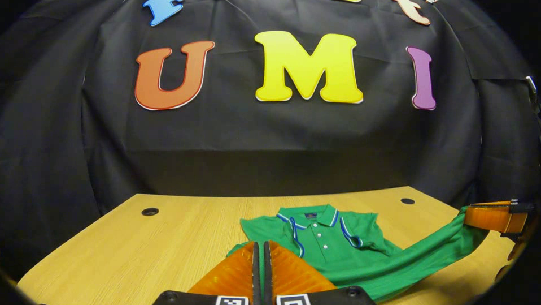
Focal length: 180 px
Is the camera closer to the spot at pixel x=322, y=110 than to the spot at pixel x=217, y=226? Answer in JSON.
Answer:
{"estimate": false}
Is the camera closer to the soft green knit polo shirt near x=357, y=250 than to the spot at pixel x=411, y=159? Answer in JSON.
Answer:
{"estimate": true}
Is the camera closer to the light wooden desk near x=131, y=261 than to the spot at pixel x=247, y=270? Answer in JSON.
Answer:
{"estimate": false}
Is the camera closer to the spot at pixel x=161, y=233 than to the spot at pixel x=278, y=274? Answer in JSON.
Answer:
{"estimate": false}
Let me know whether the spot at pixel x=194, y=227 is farther from the camera than 10 in. Answer in JSON.
Answer:
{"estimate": true}
How long would a straight line from the soft green knit polo shirt near x=357, y=250 to the light wooden desk near x=131, y=261 be (inches)? Answer in JSON.
Answer:
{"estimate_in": 18.5}
